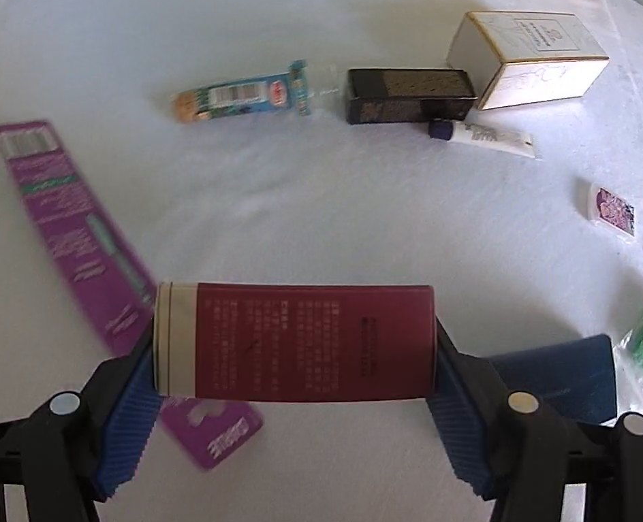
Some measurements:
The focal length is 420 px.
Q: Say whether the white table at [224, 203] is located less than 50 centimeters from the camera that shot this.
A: yes
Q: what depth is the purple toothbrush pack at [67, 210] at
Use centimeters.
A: approximately 19.1 centimeters
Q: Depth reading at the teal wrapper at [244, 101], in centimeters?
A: approximately 21.6 centimeters
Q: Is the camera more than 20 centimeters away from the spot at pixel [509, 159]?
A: yes
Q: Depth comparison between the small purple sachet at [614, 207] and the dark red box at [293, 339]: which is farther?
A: the small purple sachet
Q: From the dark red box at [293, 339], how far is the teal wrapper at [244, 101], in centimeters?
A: approximately 16.3 centimeters
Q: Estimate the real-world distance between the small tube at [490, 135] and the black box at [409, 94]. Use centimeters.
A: approximately 5.8 centimeters
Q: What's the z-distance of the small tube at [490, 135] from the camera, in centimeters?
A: approximately 23.4 centimeters
